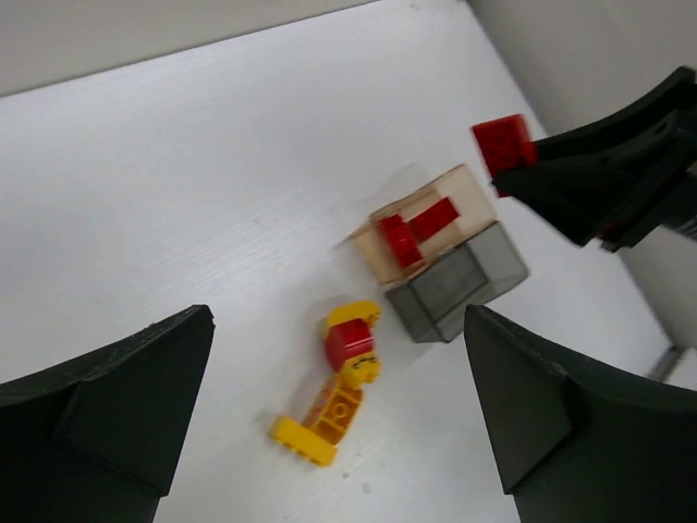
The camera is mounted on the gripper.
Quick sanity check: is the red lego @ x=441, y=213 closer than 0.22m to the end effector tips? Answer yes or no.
no
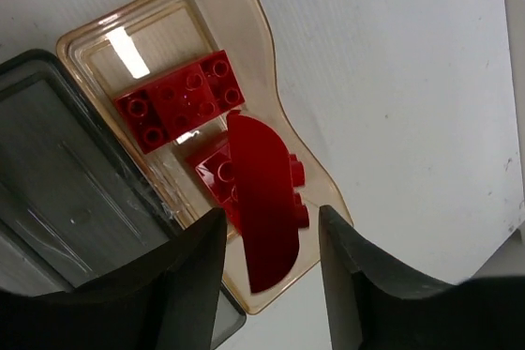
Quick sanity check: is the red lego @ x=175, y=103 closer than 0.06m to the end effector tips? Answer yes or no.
no
